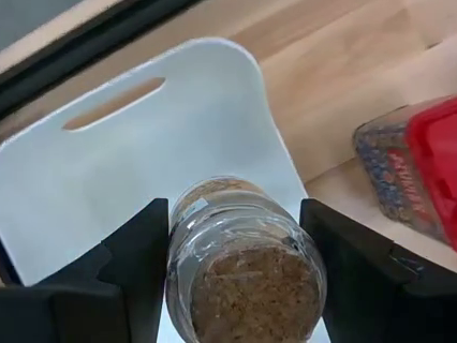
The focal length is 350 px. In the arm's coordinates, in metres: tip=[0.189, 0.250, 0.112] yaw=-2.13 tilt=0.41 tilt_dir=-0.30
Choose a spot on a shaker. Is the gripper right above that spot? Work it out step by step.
Shaker: pixel (242, 268)
Spot straight below the gripper: (238, 213)
Gap right in the picture ~ 0.002 m
Gap up in the picture ~ -0.007 m
Picture right, in the arm's axes = (cos(yaw), sin(yaw)) = (cos(-2.13), sin(-2.13)) = (-0.531, -0.848)
Picture up, in the arm's axes = (-sin(yaw), cos(yaw)) = (0.848, -0.531)
Move = gap right * picture right + gap up * picture up = 0.002 * (-0.531, -0.848) + (-0.007) * (0.848, -0.531) = (-0.007, 0.002) m
Goal = tip + move = (0.189, 0.250) + (-0.007, 0.002) = (0.182, 0.252) m
Distance to move = sqrt((-0.007)**2 + 0.002**2) = 0.007 m
Lined up (within 0.02 m)? 0.007 < 0.02, so yes
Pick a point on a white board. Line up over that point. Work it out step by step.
White board: pixel (117, 150)
Spot straight below the gripper: (238, 213)
Gap right in the picture ~ -0.083 m
Gap up in the picture ~ 0.027 m
Picture right, in the arm's axes = (cos(yaw), sin(yaw)) = (cos(-2.13), sin(-2.13)) = (-0.531, -0.848)
Picture up, in the arm's axes = (-sin(yaw), cos(yaw)) = (0.848, -0.531)
Move = gap right * picture right + gap up * picture up = -0.083 * (-0.531, -0.848) + 0.027 * (0.848, -0.531) = (0.067, 0.056) m
Goal = tip + move = (0.189, 0.250) + (0.067, 0.056) = (0.256, 0.306) m
Distance to move = sqrt(0.067**2 + 0.056**2) = 0.087 m
Lined up before moving (within 0.02 m)? 0.087 >= 0.02, so no
